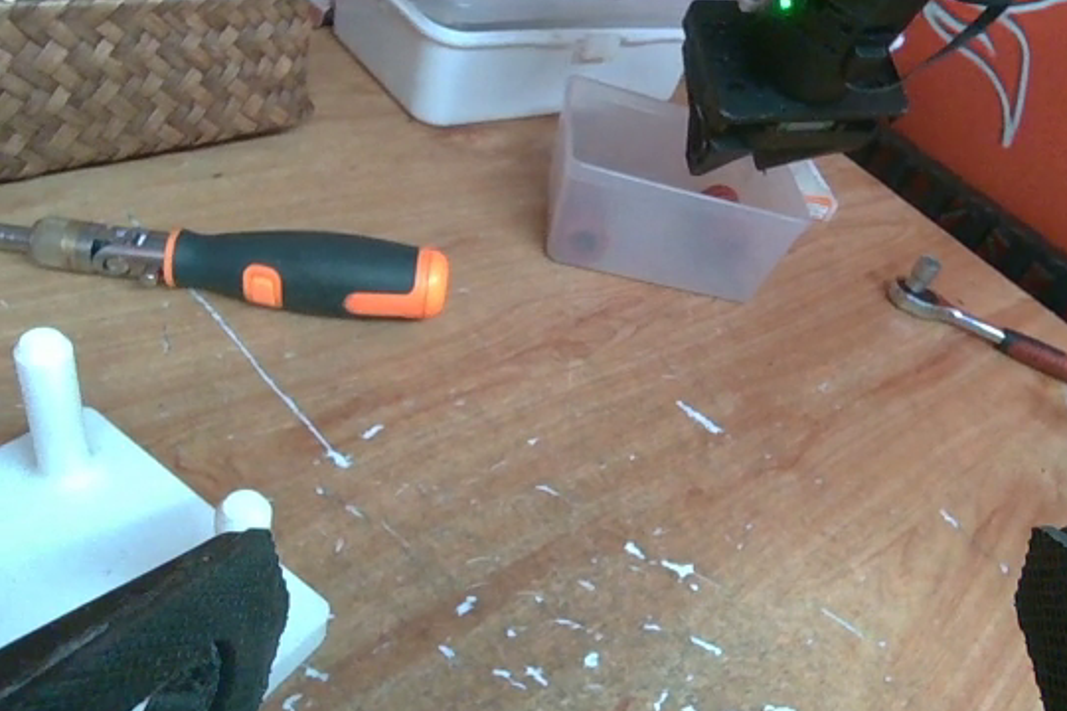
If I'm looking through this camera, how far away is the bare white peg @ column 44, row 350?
~21.3 cm
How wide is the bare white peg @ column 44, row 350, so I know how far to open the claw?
~1.6 cm
